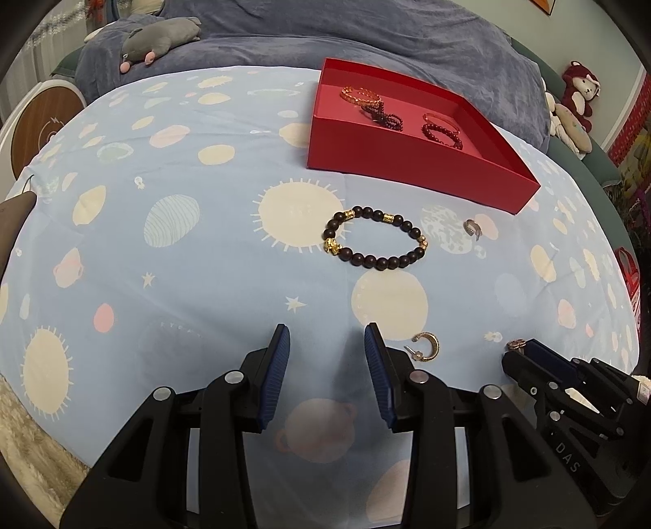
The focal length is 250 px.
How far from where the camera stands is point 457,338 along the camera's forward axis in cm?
14.0

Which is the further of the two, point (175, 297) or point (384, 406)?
point (175, 297)

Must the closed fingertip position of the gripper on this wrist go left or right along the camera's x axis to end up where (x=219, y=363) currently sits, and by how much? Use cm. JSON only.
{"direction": "left", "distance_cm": 5.4}

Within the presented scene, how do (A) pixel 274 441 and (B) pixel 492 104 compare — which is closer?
(A) pixel 274 441

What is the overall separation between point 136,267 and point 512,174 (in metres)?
0.318

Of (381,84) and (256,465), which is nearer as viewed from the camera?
(256,465)

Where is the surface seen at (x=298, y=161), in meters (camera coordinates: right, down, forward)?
(-0.023, -0.089, 0.203)

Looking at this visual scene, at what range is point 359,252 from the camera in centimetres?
16.2

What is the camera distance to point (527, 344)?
13.1 cm

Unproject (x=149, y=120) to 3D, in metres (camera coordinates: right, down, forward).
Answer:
(-0.228, -0.187, 0.224)

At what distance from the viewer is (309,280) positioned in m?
0.146

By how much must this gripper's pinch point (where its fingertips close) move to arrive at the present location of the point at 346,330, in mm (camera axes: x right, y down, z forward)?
(12, 1, 3)

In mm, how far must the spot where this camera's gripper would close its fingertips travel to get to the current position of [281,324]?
25

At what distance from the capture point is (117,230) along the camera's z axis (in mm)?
140

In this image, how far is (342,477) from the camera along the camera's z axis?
9.0 cm

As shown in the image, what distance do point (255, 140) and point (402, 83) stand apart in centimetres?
27.0

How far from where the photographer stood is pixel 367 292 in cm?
14.8

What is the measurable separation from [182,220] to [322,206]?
0.102 metres

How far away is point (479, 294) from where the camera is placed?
0.161 meters

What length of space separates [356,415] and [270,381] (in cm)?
5.6

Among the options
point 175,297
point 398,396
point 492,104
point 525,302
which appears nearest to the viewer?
point 398,396

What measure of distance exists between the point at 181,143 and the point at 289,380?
0.770 ft

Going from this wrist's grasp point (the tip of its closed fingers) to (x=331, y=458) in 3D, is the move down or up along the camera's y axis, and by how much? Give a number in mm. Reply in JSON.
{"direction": "down", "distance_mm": 61}

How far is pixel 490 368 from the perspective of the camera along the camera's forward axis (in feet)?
0.428

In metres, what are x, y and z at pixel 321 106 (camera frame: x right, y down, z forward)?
(-0.005, -0.199, 0.271)

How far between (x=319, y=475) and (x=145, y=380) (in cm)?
10.2

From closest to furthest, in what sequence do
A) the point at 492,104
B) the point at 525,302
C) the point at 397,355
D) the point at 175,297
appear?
1. the point at 397,355
2. the point at 175,297
3. the point at 525,302
4. the point at 492,104
